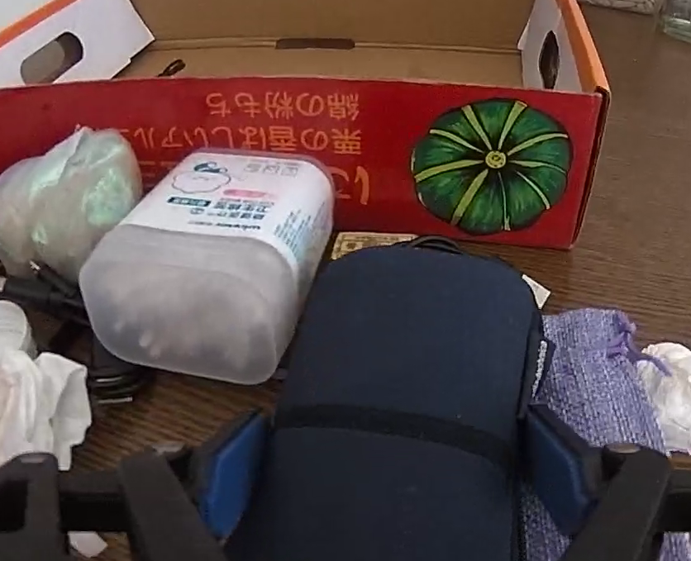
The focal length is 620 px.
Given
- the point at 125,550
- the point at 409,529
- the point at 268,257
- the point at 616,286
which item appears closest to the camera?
the point at 409,529

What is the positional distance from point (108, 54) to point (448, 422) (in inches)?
14.96

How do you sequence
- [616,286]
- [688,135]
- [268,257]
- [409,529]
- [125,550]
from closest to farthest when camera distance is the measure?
[409,529], [125,550], [268,257], [616,286], [688,135]

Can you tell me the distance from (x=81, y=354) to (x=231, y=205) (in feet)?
0.259

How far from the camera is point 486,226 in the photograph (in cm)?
23.2

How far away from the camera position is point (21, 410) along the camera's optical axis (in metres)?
0.157

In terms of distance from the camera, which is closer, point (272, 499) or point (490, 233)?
point (272, 499)

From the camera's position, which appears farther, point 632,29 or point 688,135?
point 632,29

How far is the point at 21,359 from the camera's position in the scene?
16.9cm

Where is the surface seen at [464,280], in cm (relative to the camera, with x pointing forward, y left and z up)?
(14.8, -2.9, 0.0)

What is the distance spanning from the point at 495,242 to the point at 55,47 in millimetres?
305

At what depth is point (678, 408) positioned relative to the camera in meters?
0.157

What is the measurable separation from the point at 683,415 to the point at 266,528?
0.121 meters

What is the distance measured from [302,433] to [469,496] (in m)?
0.036

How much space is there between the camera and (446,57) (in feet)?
1.287

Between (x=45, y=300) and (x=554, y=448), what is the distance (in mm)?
181

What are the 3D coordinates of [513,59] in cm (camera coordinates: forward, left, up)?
(38.7, -11.2, 15.0)

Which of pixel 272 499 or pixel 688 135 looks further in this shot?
pixel 688 135

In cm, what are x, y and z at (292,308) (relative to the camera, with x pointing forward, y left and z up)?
(17.9, 1.6, -0.8)

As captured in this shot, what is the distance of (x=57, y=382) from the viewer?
0.558ft

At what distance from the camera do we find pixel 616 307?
0.698 ft

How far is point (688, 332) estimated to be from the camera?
200 millimetres

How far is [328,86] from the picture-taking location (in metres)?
0.204
